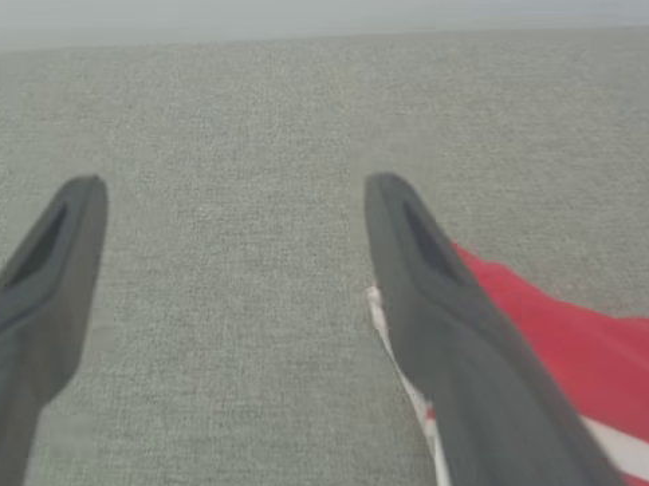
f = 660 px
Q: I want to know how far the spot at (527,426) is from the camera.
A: Approx. 7.0cm
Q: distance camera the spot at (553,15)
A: Approx. 61.5cm
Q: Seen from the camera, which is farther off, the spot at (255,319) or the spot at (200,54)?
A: The spot at (200,54)
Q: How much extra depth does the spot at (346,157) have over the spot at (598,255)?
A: Approx. 5.0cm
